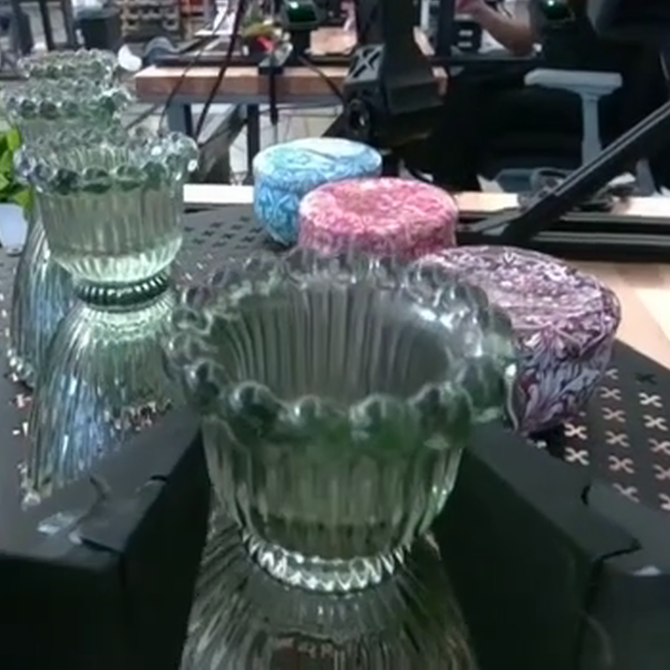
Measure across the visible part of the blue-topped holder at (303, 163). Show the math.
Real size ≈ 6.0 cm
Opposite edges: (256, 214), (349, 140)
Size in pixels = √((349 − 256)² + (214 − 140)²) = 119 px
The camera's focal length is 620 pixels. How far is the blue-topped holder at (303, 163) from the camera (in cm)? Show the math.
Distance = focal length × real size ÷ size in pixels = 620 × 6.0 ÷ 119 = 31.3 cm
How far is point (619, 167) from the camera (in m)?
0.545
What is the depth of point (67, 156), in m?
0.123
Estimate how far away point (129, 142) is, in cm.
13.0
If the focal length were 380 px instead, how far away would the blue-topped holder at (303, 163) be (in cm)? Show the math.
Distance = focal length × real size ÷ size in pixels = 380 × 6.0 ÷ 119 = 19.2 cm
